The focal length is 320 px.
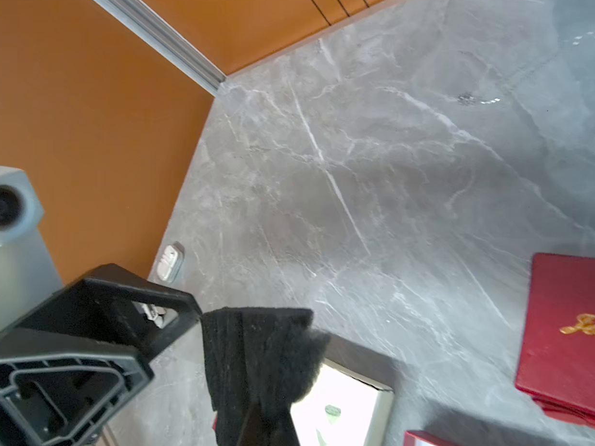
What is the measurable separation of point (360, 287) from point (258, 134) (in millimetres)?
335

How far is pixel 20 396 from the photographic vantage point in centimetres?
13.6

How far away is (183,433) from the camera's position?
42.1 centimetres

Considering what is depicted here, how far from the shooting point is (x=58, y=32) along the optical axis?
57.1 centimetres

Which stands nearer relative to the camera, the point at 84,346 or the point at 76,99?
the point at 84,346

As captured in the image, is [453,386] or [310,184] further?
[310,184]

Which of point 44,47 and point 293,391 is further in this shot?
point 44,47

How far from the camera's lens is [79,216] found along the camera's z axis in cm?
60.5

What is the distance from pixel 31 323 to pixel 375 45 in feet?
1.531

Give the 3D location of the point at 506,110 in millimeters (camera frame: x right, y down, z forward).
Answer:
(183, -92, 307)

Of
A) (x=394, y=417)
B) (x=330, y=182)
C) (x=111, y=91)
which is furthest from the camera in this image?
(x=111, y=91)

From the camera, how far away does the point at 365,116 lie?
0.416m

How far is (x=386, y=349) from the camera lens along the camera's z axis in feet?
0.966

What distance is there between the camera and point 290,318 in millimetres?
89

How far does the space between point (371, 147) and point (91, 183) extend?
54.5cm

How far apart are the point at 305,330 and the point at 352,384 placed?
20.2 cm

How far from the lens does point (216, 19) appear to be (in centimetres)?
63.4

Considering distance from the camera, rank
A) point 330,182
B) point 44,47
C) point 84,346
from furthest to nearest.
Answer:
point 44,47 > point 330,182 > point 84,346

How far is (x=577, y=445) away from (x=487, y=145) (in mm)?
214

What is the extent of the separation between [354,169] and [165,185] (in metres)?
0.490

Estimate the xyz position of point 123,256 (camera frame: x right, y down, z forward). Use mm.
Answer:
(-375, 68, 664)

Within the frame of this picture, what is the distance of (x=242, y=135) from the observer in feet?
1.969

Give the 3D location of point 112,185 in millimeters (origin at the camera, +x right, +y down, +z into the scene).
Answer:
(-385, -73, 642)
